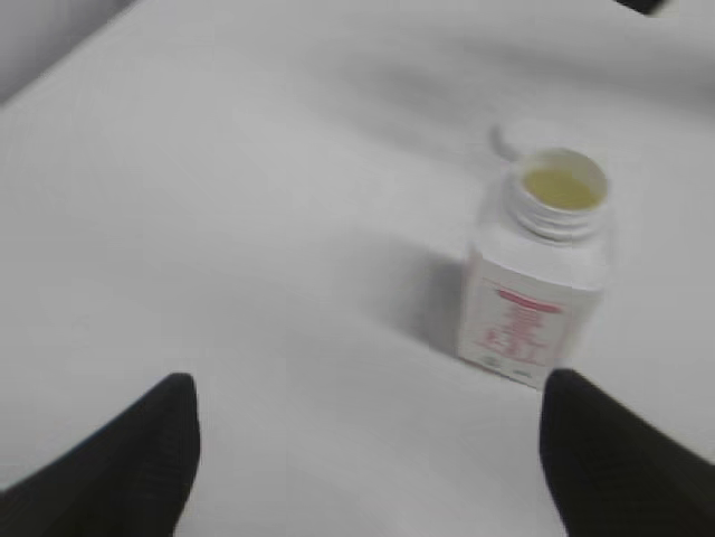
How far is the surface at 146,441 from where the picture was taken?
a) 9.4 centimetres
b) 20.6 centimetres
a)
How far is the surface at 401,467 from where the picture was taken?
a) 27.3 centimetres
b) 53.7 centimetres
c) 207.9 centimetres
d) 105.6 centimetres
a)
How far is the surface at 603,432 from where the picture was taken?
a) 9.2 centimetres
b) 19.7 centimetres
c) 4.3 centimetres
a)
